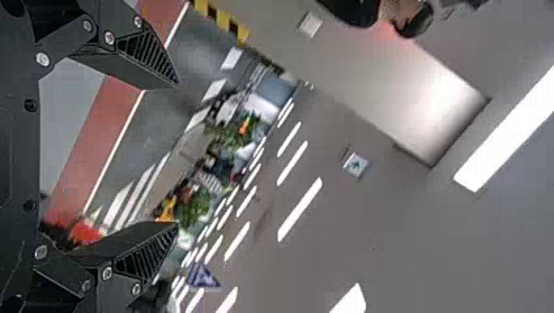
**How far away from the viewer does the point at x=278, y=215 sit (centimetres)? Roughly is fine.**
574 centimetres.

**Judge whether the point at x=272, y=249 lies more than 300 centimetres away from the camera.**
Yes.

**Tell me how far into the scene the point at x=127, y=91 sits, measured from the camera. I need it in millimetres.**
2780 millimetres.

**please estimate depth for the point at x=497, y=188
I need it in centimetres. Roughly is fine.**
178 centimetres.

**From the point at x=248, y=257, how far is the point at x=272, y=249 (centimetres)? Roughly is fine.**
116 centimetres.

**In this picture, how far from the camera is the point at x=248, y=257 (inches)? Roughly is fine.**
233 inches.

